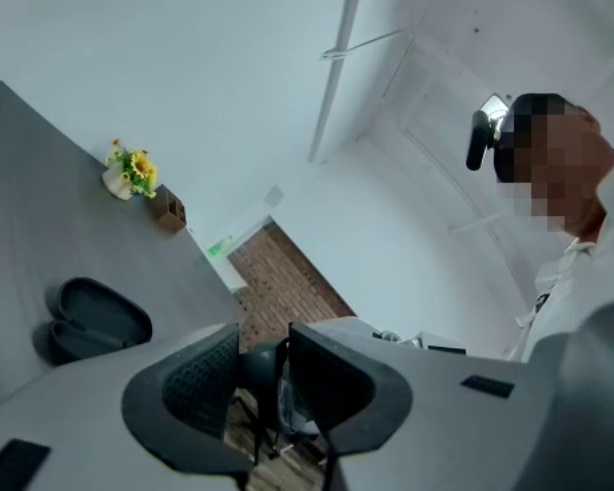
The spot at pixel <268, 292> is at a depth of 7 feet.
From the camera's viewpoint, the farther of the spot at pixel <403, 154> and the spot at pixel <132, 98> is the spot at pixel <403, 154>.
Looking through the camera, the spot at pixel <310, 90> is about 4 feet away.
